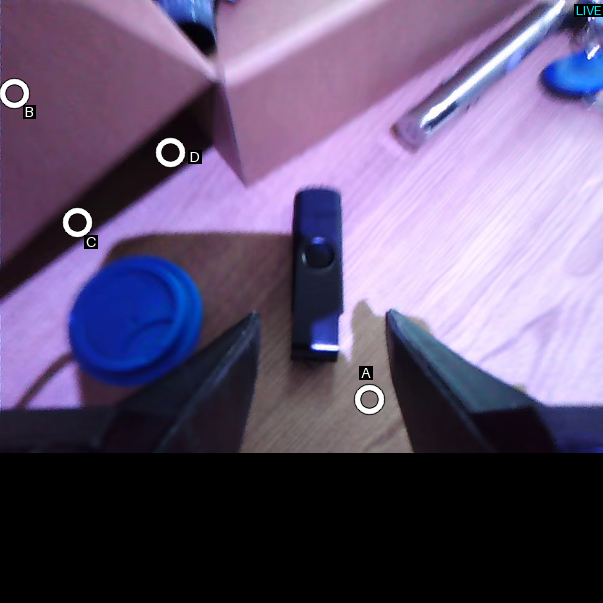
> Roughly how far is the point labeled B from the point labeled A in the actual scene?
about 140 mm
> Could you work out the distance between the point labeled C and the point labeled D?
about 49 mm
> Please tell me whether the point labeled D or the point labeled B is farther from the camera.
the point labeled D
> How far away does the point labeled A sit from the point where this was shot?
about 156 mm
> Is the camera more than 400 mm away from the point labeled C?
no
